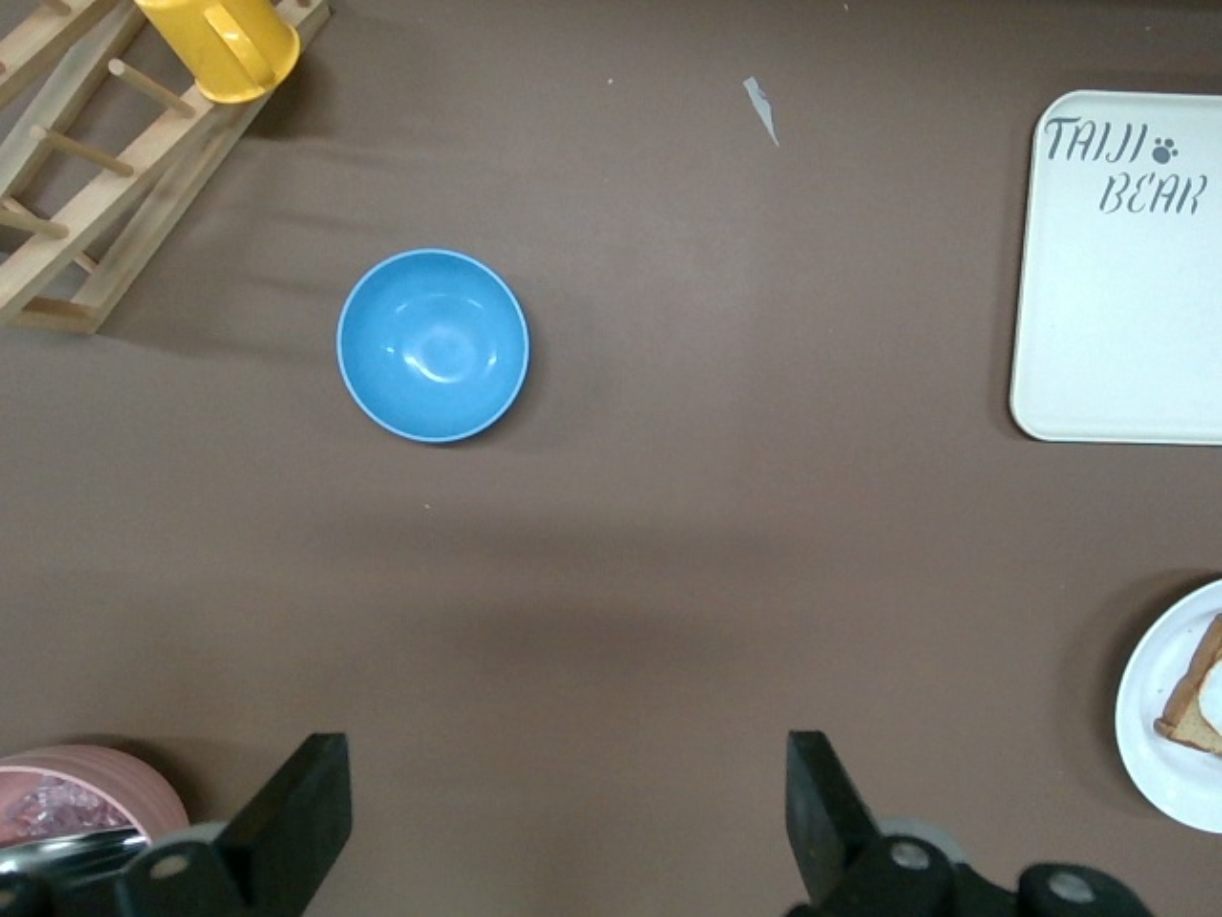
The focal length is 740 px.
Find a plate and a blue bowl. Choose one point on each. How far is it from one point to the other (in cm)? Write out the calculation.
Plate: pixel (1117, 342), depth ≈ 57.9 cm
Blue bowl: pixel (430, 339), depth ≈ 55.4 cm
Offset in the image plane ≈ 53.5 cm
Depth offset = 57.9 - 55.4 = 2.5 cm
Straight-line distance = sqrt(offset in the image plane^2 + depth offset^2) = sqrt(53.5^2 + 2.5^2) = 53.6 cm
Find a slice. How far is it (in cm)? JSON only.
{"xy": [1190, 721], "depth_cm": 59.6}
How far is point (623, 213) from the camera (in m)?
0.558
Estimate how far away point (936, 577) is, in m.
0.600
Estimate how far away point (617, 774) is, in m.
0.613
